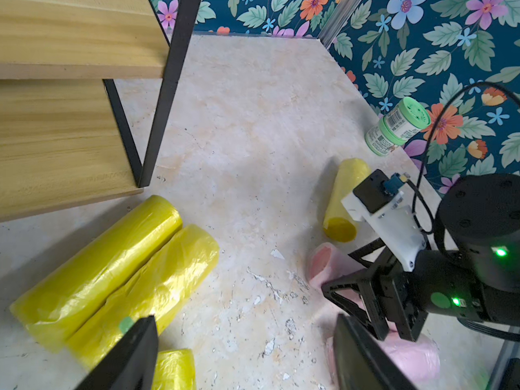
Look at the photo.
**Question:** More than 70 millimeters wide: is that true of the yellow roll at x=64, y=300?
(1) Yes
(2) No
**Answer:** 2

